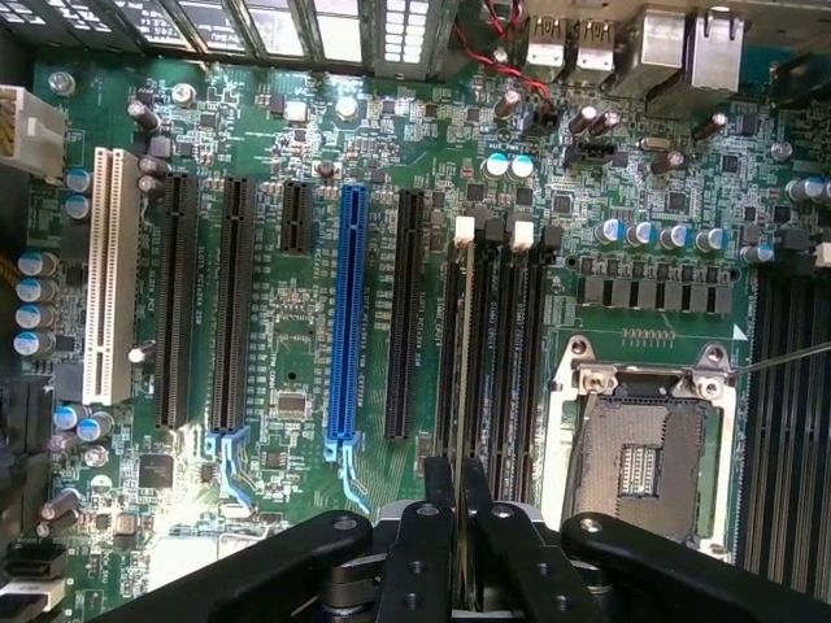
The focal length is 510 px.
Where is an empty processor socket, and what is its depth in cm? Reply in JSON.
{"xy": [643, 448], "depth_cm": 19.7}
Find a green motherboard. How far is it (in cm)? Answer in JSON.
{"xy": [287, 390], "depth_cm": 18.9}
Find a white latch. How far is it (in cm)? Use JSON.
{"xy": [465, 230], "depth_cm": 17.3}
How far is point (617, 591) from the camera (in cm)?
9.4
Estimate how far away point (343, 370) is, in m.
0.182
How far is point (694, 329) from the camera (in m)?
0.199
